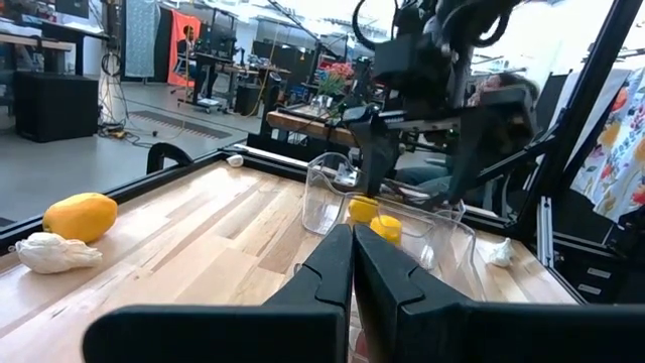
[request] Relative to my fingertips, how far to the side is the yellow lemon at x=386, y=226 in meters? Number only. Count right as positive.
[reply] 0.090
[request] how far do I still have to push forward to be even with the yellow lemon at x=386, y=226
In meters, please. Number only.
[reply] 0.386
